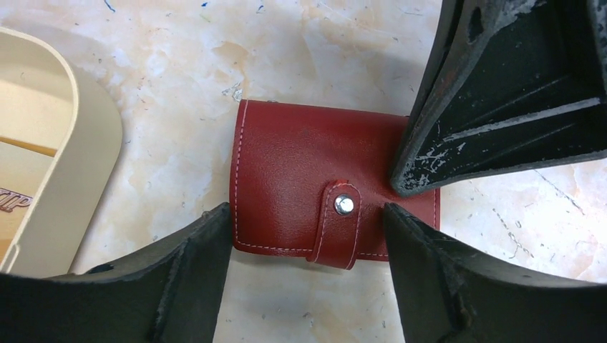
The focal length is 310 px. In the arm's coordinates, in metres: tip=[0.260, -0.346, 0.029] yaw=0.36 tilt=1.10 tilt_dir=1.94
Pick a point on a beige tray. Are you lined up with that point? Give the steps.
Beige tray: pixel (59, 117)
Going straight down, the gripper lands at: (308, 211)
Error right in the picture ≈ -0.136 m
Error up in the picture ≈ 0.051 m
Picture right, in the arm's axes = (cos(yaw), sin(yaw)) = (cos(0.36), sin(0.36)) = (0.936, 0.352)
Picture up, in the arm's axes = (-sin(yaw), cos(yaw)) = (-0.352, 0.936)
Move = error right × picture right + error up × picture up = -0.136 × (0.936, 0.352) + 0.051 × (-0.352, 0.936) = (-0.145, 0.000) m
Target = tip + move = (0.260, -0.346) + (-0.145, 0.000) = (0.115, -0.346) m
Distance to move = √((-0.145)² + 0.000²) = 0.145 m
Lined up (within 0.02 m)? 0.145 ≥ 0.02, so no
